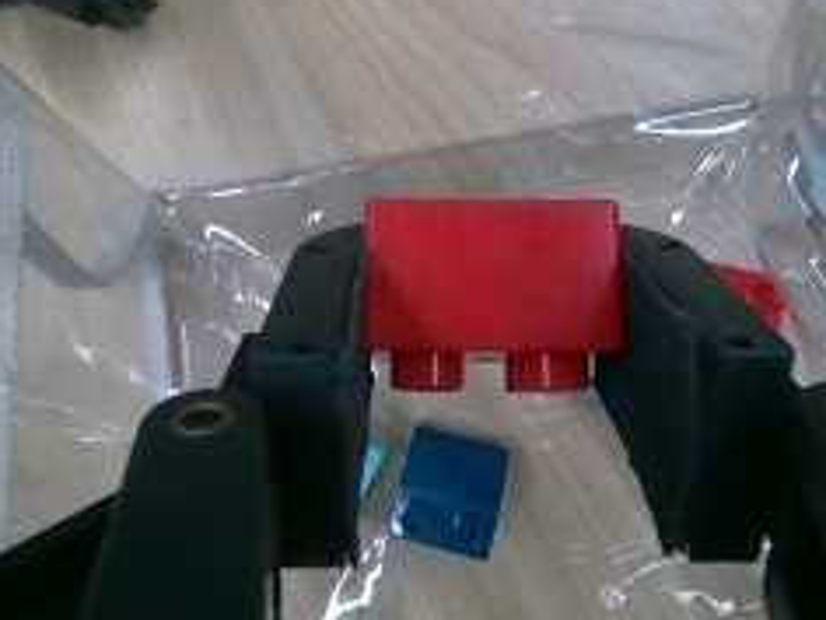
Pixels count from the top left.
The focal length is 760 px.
Input: If this photo were flipped upside down, would the blue block @ x=453, y=495 appear below the red block @ x=488, y=278?
Output: no
Input: Suppose a depth sensor's output is colored so far things are bright and near things are dark. Which of the blue block @ x=453, y=495 or the red block @ x=488, y=278 shows up brighter?
Output: the blue block
